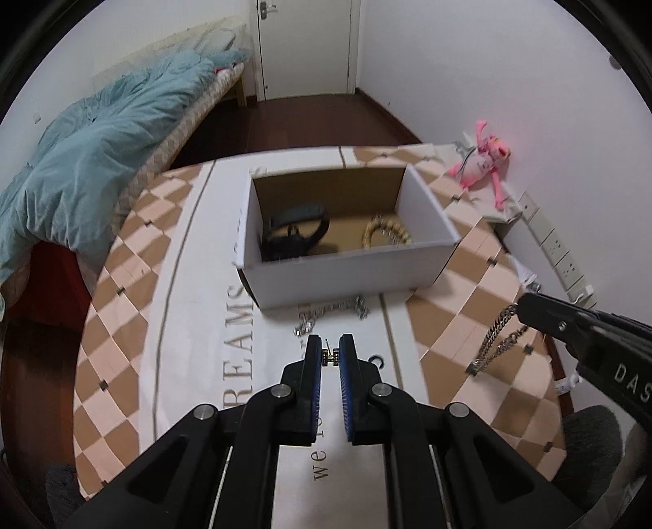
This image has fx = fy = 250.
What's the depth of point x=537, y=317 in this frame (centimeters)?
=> about 10.4cm
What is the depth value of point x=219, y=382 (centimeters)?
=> about 19.1cm
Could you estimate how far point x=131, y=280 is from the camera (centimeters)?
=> about 24.7cm
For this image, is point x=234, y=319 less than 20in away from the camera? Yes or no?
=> yes
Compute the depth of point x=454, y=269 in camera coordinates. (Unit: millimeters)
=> about 261mm
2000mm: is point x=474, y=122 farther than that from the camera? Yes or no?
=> no
